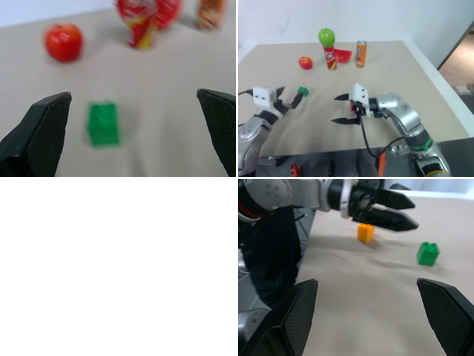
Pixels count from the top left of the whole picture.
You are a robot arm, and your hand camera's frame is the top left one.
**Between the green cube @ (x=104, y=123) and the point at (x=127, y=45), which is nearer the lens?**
The green cube @ (x=104, y=123).

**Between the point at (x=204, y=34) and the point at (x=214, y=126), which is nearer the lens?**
The point at (x=214, y=126).

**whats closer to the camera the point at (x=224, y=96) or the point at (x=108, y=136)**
The point at (x=224, y=96).

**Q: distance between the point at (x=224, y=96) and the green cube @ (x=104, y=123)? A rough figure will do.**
122 millimetres.

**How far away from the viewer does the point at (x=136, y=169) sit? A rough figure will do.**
183 millimetres.

